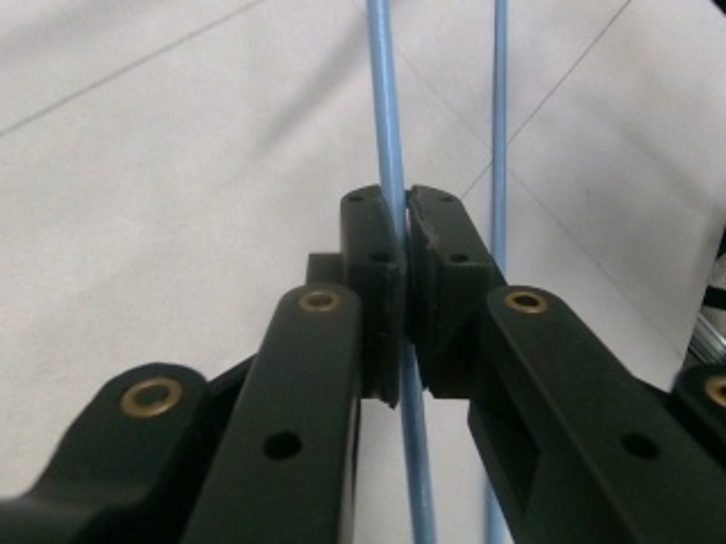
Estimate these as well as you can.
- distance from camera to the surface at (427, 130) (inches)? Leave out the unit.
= 6.8
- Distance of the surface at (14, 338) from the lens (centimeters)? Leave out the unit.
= 10.1
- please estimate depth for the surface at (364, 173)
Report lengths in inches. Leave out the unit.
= 6.1
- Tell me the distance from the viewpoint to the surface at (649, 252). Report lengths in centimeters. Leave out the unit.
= 20.4
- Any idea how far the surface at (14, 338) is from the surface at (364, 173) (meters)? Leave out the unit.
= 0.100
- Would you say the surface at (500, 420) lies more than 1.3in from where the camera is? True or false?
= true
